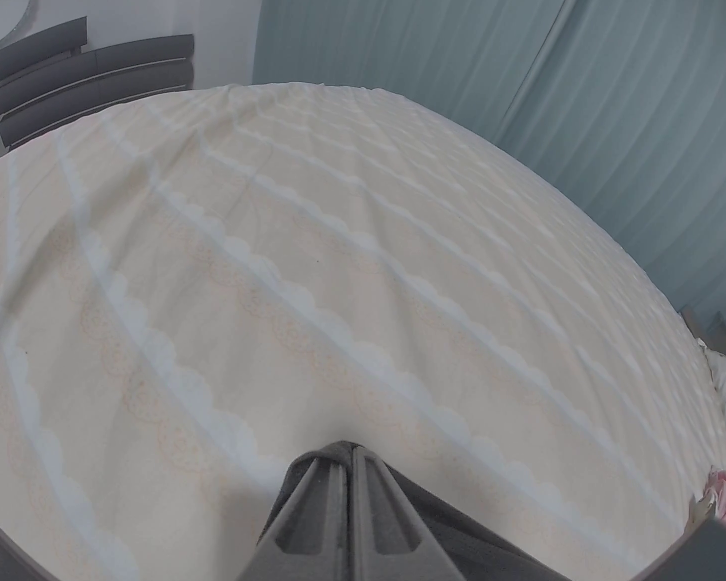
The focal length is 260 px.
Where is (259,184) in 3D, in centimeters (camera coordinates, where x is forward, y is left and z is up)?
(21.6, 9.1, 9.6)

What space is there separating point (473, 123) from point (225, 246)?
1.291m

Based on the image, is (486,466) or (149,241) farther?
(149,241)

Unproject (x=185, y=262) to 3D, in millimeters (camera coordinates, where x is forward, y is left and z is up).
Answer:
(141, 109, 19)

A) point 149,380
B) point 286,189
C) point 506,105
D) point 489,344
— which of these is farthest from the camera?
point 506,105

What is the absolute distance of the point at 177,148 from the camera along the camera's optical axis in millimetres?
218

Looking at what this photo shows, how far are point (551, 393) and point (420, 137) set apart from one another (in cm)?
51.1

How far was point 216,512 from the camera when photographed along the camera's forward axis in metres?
0.071

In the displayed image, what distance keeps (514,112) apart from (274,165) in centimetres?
117.2

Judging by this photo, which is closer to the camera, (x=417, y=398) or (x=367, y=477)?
(x=367, y=477)

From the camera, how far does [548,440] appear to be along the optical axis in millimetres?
135

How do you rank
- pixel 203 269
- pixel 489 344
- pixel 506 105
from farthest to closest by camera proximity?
pixel 506 105
pixel 489 344
pixel 203 269

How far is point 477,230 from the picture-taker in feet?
0.915

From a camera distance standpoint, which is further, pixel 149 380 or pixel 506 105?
pixel 506 105

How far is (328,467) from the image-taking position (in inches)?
2.89

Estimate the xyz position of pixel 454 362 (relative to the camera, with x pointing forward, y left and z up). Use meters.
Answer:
(0.153, -0.057, -0.044)

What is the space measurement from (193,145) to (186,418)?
0.280 m

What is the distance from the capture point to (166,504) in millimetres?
65

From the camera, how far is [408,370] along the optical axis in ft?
0.459

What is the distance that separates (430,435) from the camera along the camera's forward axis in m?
0.119

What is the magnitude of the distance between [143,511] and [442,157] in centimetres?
54.7

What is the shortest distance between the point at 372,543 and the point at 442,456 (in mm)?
85

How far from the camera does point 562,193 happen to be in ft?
3.188
